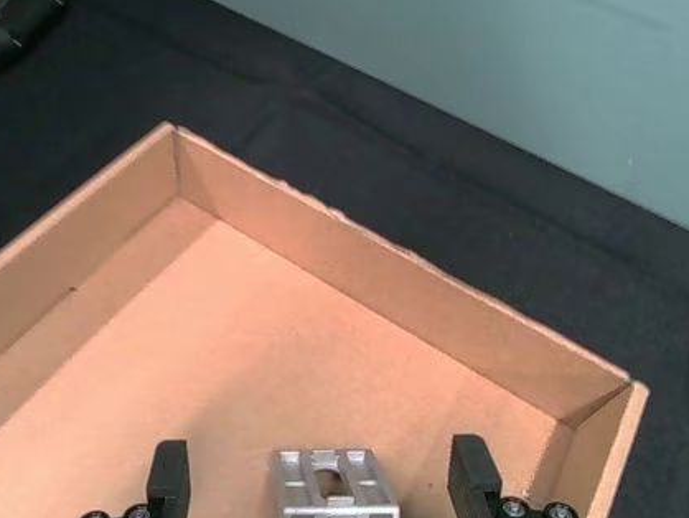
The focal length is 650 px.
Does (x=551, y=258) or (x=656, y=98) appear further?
(x=656, y=98)

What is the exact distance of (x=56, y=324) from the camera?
240 mm

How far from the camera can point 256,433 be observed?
230mm

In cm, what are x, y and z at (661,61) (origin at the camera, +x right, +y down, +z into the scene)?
(25.6, -16.1, 55.0)

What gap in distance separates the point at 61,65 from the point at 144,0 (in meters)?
0.075

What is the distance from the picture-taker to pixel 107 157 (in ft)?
0.978

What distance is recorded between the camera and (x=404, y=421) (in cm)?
24.3

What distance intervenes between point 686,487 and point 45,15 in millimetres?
368

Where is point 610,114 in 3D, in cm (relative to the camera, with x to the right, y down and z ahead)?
(23.7, -13.0, 60.4)

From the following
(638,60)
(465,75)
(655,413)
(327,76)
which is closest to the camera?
(655,413)

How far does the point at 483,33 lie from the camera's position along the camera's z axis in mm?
614

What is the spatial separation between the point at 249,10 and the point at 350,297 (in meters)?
0.577

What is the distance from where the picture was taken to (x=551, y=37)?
0.584 metres

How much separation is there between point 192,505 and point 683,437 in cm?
18.4

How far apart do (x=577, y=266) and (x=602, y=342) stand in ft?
0.126

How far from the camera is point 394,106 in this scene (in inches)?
13.71

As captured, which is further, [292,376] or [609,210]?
[609,210]

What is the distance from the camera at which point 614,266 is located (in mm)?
308

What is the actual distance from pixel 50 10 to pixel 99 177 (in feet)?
0.539

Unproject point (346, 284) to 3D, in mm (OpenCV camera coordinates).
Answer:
(1, 10, 267)

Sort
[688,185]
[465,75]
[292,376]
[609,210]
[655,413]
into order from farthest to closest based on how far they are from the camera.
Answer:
1. [465,75]
2. [688,185]
3. [609,210]
4. [655,413]
5. [292,376]

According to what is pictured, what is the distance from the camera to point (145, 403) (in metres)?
0.228

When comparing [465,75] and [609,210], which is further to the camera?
[465,75]
